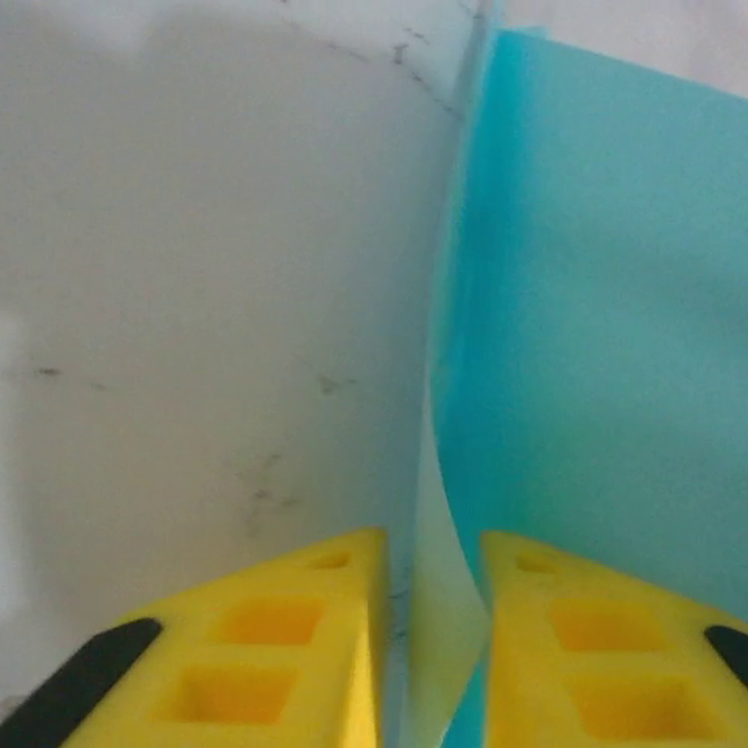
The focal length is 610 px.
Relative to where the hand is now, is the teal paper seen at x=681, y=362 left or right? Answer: right
